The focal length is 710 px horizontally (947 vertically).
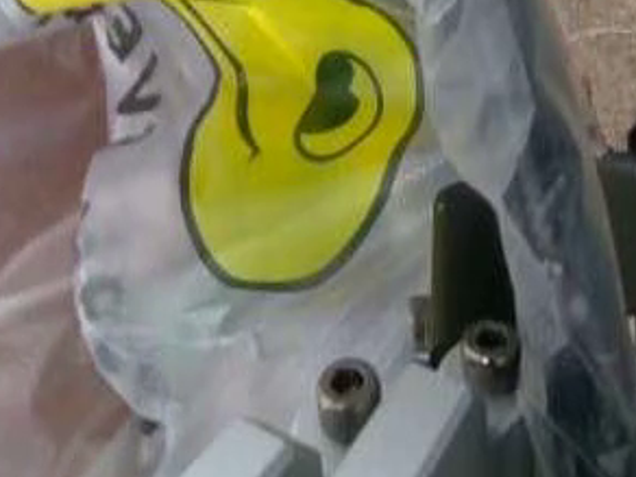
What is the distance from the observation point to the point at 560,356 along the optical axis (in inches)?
3.44

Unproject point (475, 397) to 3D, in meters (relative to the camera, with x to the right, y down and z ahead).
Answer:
(0.019, 0.014, 0.084)

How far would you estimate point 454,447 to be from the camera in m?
0.08

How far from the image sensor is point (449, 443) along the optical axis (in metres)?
0.08

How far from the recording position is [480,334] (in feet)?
0.31

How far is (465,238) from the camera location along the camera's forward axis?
0.357ft

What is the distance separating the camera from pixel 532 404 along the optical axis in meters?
0.09

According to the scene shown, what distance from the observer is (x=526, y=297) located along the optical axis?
0.296 feet

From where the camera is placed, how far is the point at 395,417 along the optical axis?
0.08m

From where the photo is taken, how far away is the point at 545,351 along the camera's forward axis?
89 mm

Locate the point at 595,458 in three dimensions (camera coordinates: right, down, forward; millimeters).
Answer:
(35, 21, 86)
